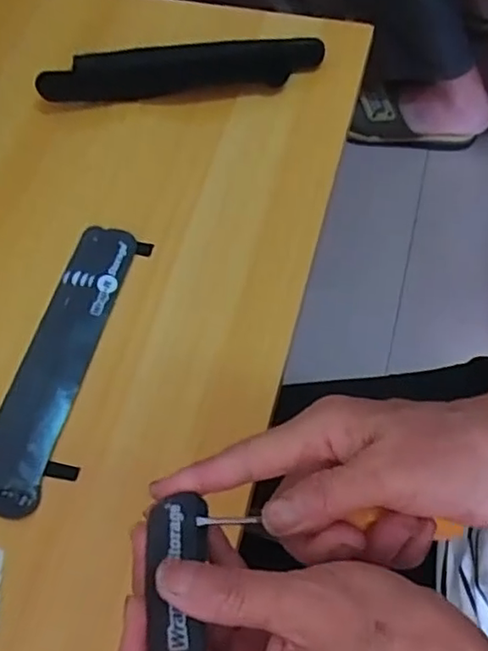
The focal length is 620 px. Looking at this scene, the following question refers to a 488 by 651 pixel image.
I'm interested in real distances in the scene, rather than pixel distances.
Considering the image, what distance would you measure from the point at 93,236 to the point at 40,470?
0.555 feet

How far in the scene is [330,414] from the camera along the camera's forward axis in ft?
0.839

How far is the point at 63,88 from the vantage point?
0.497 meters

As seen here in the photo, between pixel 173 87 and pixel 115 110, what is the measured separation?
5.0 centimetres

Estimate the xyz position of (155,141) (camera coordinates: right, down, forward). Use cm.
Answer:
(-7.1, -14.9, 50.4)

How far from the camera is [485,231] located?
1029mm

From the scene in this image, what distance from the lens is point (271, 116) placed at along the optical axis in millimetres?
509

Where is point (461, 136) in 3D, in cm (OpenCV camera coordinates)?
(36.7, -32.0, 102.2)

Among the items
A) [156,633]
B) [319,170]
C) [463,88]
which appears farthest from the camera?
[463,88]

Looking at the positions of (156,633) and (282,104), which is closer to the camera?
(156,633)

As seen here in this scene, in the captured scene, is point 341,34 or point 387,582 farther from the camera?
point 341,34

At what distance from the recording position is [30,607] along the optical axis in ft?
1.197

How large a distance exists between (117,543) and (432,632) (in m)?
0.215

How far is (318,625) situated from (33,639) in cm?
21.7

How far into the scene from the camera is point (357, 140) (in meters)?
1.049

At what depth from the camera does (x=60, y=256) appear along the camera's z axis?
1.611ft

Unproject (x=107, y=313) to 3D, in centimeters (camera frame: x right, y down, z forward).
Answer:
(-9.3, -0.8, 42.8)

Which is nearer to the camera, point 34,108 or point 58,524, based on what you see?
point 58,524

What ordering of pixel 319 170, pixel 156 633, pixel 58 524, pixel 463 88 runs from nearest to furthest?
pixel 156 633 < pixel 58 524 < pixel 319 170 < pixel 463 88

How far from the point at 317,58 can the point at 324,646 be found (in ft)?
1.440

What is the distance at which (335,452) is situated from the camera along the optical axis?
25.2 cm

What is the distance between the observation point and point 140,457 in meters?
0.398

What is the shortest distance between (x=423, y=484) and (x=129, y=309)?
26.3 cm
